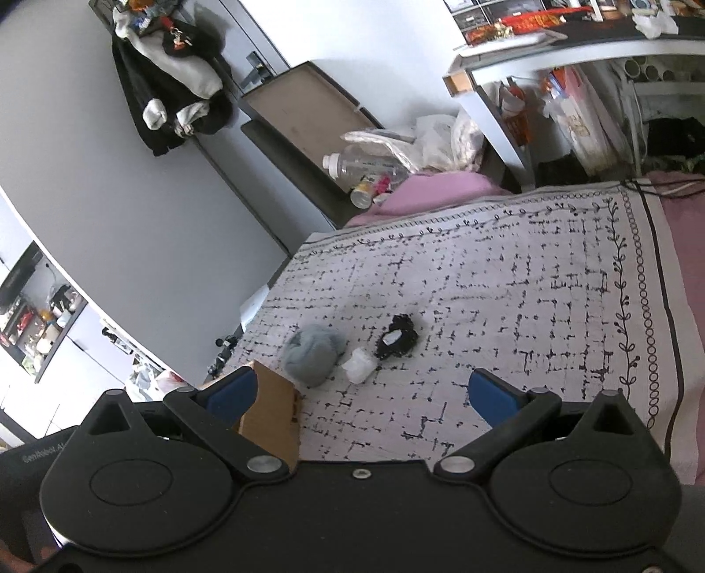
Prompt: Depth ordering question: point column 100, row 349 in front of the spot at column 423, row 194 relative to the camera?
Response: Nope.

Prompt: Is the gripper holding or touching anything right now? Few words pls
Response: Nothing visible between the jaws

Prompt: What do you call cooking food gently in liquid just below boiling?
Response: Simmering

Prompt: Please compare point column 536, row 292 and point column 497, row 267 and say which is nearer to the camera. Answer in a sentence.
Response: Between point column 536, row 292 and point column 497, row 267, the lens is nearest to point column 536, row 292.

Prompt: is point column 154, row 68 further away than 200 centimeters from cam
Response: Nope.

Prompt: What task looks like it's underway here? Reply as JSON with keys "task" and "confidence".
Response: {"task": "picking up or tidying small soft items on a patterned cloth", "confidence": "low"}

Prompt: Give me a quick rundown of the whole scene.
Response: A black gripper with blue pads looks out over a white cloth with black script-like markings and a vine border. A few small soft-looking items, grey, white and black, lie on the cloth near a cardboard box. Behind it are plastic bags and bottles, a cluttered desk, and clothes hanging by a grey panel, with the view tilted.

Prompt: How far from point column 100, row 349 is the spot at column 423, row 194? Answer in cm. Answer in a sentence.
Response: The actual distance between the spot at column 423, row 194 and point column 100, row 349 is close to 256.0 centimeters.

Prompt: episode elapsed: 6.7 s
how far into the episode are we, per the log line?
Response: We're 6.7 s into the episode.

